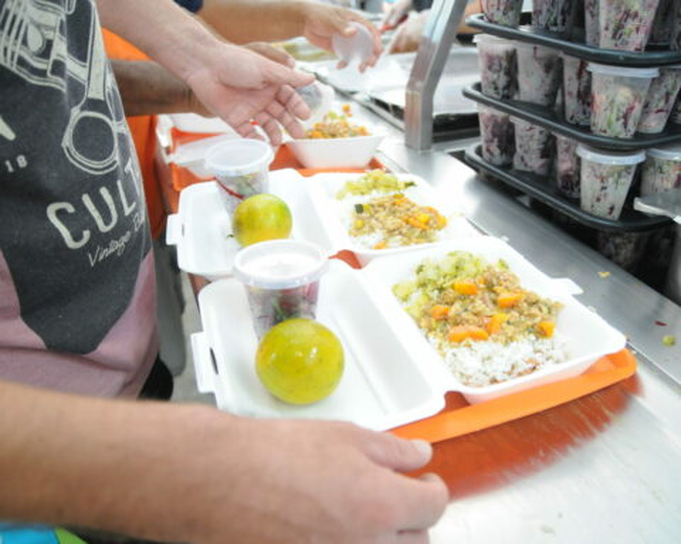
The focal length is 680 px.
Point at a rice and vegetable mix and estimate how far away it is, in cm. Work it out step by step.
Pixel: (481, 318)
Endpoints: (412, 278), (561, 361)
Size in the image = √((561 - 412)² + (361 - 278)²) = 171 px
Real size ≈ 15.3 cm
Depth = focal length × real size / size in the image = 680 × 15.3 / 171 = 60.8 cm
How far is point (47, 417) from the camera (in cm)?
36.3
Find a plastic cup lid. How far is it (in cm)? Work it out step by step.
Pixel: (280, 264)
Endpoints: (234, 267), (327, 261)
Size in the image = √((327 - 234)² + (267 - 261)²) = 93 px
Real size ≈ 8.2 cm
Depth = focal length × real size / size in the image = 680 × 8.2 / 93 = 60.0 cm
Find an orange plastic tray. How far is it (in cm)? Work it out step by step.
Pixel: (519, 401)
Endpoints: (397, 435), (633, 364)
Size in the image = √((633 - 397)² + (435 - 364)²) = 246 px
Real size ≈ 19.3 cm
Depth = focal length × real size / size in the image = 680 × 19.3 / 246 = 53.3 cm
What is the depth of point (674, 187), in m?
0.68
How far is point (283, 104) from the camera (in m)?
0.84
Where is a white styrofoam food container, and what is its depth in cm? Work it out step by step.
Pixel: (379, 343)
Endpoints: (196, 360), (622, 335)
Size in the image = √((622 - 196)² + (360 - 335)²) = 427 px
Real size ≈ 37.1 cm
Depth = focal length × real size / size in the image = 680 × 37.1 / 427 = 59.1 cm
